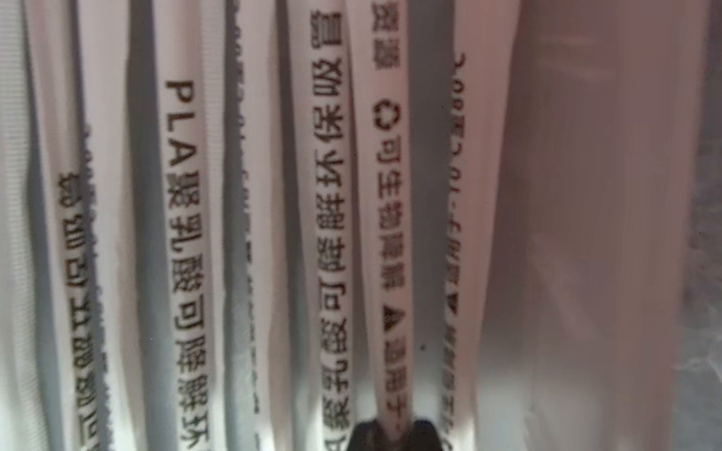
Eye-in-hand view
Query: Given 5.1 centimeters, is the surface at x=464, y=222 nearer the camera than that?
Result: No
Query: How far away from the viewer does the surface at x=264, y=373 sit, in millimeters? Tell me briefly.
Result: The surface at x=264, y=373 sits 123 millimeters from the camera.
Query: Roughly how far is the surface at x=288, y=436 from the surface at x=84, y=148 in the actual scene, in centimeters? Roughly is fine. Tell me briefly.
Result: Straight-line distance, the surface at x=288, y=436 to the surface at x=84, y=148: 7 centimeters.
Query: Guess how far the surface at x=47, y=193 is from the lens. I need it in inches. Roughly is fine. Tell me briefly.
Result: The depth of the surface at x=47, y=193 is 4 inches.
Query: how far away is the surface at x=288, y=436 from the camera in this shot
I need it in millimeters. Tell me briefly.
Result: The distance from the camera to the surface at x=288, y=436 is 127 millimeters.
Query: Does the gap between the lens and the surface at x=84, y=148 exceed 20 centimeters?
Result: No
